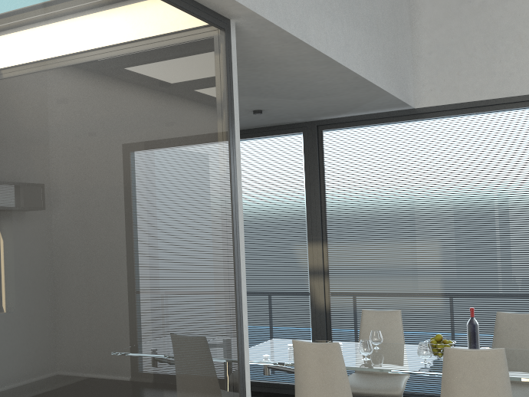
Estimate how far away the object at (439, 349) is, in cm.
460.5
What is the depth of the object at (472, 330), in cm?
463.3
